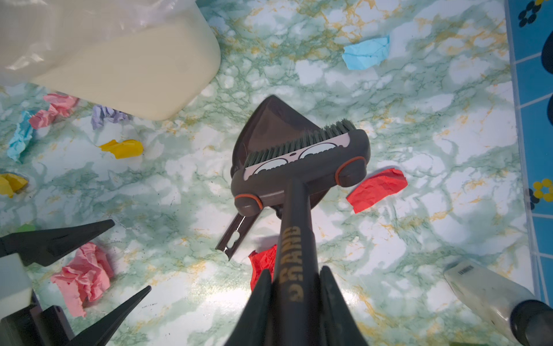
The actual distance between the spot at (x=419, y=141) and the dark brush @ (x=301, y=156) is close to 23 cm.
From the look of it, the dark brush @ (x=301, y=156) is 18 cm from the camera.
Given the spot at (x=240, y=185) and the spot at (x=288, y=34), the farther one from the lens is the spot at (x=288, y=34).
